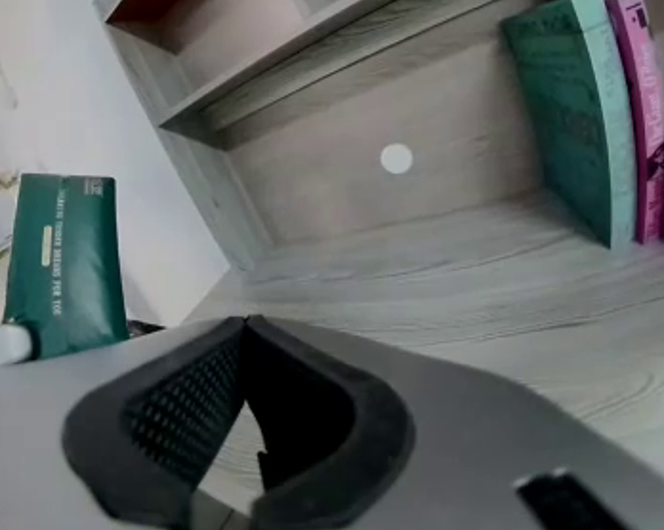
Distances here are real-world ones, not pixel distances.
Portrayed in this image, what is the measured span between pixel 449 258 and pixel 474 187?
0.445 feet

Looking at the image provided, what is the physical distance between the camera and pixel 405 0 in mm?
281

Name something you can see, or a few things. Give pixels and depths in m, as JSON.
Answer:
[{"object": "pack", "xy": [62, 260], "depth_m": 0.142}]

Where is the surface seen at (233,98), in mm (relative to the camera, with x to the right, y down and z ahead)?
(-164, -292, 429)

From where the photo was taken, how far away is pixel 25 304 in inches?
4.79

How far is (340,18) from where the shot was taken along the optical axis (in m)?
0.256

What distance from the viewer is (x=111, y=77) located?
1.482 feet

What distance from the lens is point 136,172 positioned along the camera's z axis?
0.627m

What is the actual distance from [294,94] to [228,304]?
0.378 metres

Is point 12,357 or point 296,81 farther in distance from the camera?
point 296,81

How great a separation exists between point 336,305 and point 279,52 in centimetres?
34.1

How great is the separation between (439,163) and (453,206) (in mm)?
78

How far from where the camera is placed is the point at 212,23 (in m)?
0.348

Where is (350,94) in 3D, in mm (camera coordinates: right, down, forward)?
(40, -254, 395)

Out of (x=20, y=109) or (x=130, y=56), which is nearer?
(x=130, y=56)

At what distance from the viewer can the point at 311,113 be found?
1.407 feet

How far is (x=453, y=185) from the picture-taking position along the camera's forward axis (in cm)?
45.3

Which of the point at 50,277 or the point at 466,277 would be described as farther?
the point at 466,277
